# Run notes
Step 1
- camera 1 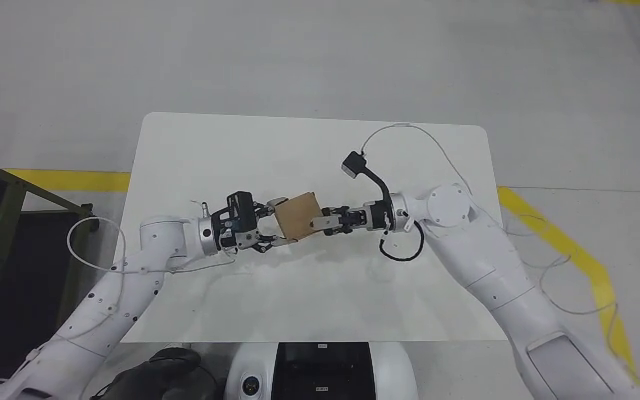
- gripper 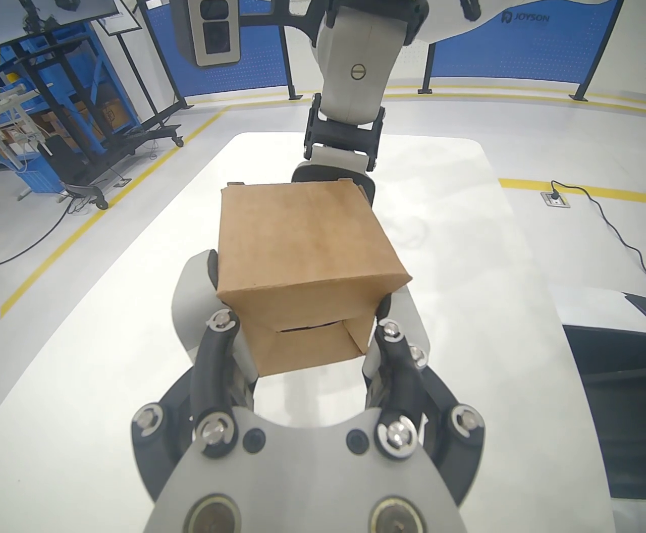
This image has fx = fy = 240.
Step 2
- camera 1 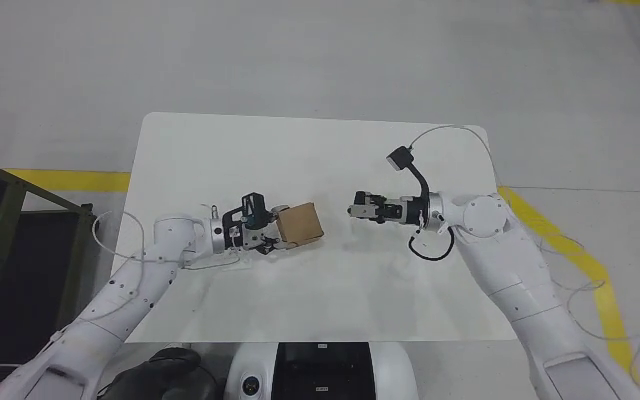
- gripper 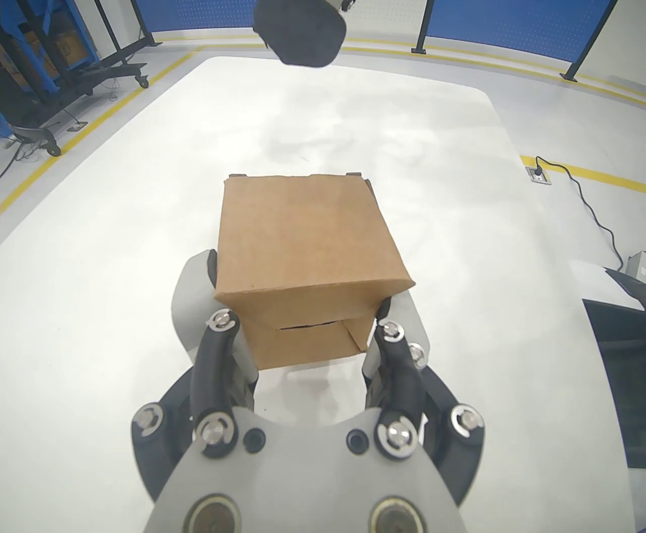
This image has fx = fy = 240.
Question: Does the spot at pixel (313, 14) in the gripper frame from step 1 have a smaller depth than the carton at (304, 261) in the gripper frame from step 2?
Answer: No

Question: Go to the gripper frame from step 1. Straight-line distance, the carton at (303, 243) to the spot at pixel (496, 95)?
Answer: About 3.31 meters

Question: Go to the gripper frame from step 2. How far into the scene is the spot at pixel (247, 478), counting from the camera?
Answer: About 0.05 meters

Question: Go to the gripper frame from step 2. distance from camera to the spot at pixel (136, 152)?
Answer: About 0.32 meters

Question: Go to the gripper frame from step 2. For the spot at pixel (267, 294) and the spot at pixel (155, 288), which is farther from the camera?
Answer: The spot at pixel (155, 288)

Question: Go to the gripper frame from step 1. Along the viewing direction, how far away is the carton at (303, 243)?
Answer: About 0.11 meters

